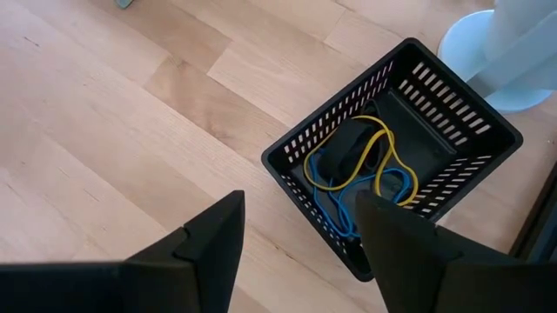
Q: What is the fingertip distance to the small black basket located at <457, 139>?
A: 19.8 cm
